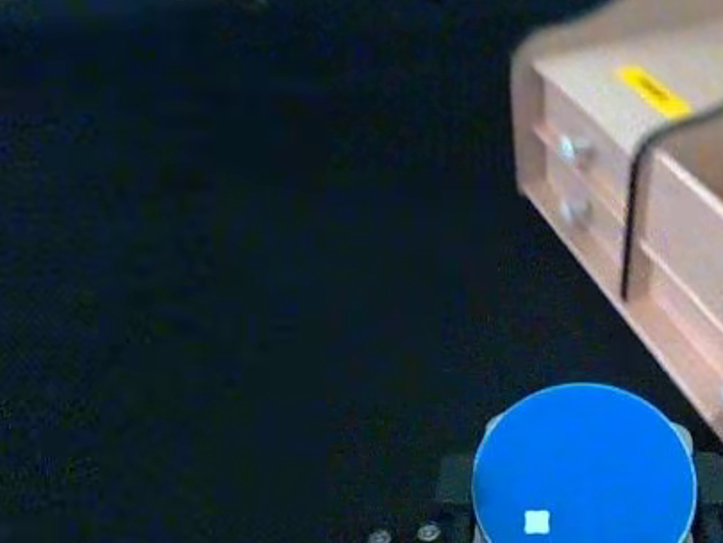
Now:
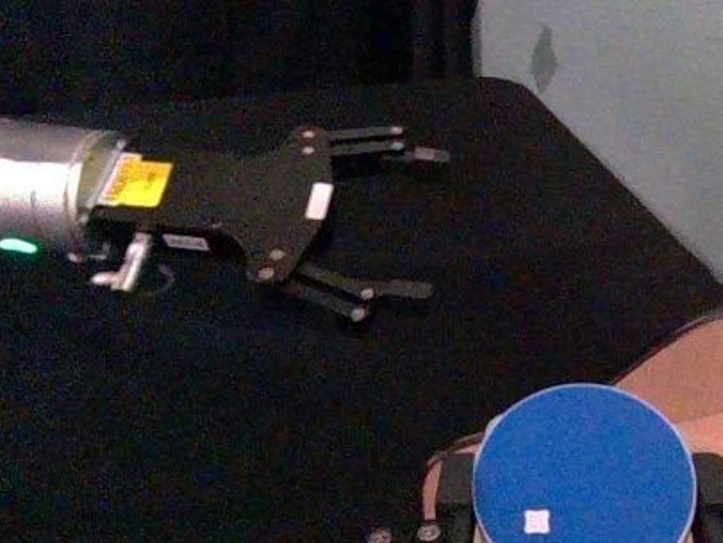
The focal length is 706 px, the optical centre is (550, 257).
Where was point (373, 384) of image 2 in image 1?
[429, 95]
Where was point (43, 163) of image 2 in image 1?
out of view
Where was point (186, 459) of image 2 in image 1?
[300, 148]
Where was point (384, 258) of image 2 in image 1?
[407, 24]
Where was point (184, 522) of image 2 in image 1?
[316, 178]
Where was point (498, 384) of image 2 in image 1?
hidden
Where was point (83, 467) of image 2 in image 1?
[221, 160]
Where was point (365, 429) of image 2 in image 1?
[433, 118]
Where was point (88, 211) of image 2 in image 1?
out of view
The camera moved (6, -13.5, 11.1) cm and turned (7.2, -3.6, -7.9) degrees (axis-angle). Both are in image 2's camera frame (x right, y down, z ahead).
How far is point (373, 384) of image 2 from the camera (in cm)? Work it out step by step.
Match in image 1: (429, 95)
Lens distortion: small
Corrected for the turn = (429, 95) rotated by (-7.2, 3.6, 7.9) degrees = (493, 175)
Parallax in y = 175 − 384 = -209 px
Pixels from centre = 175 − 257 = -82 px
Depth = (focal length × move down − pixels from centre × move ahead) ÷ parallax = (706 × (-13.5) − (-82) × 11.1) ÷ (-209) = (-9531 − (-910.2)) ÷ (-209) = -8620.8 ÷ (-209) = 41.2 cm
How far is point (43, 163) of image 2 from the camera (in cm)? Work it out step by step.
Match in image 1: out of view, so can't triangulate
Depth ≈ 29.1 cm
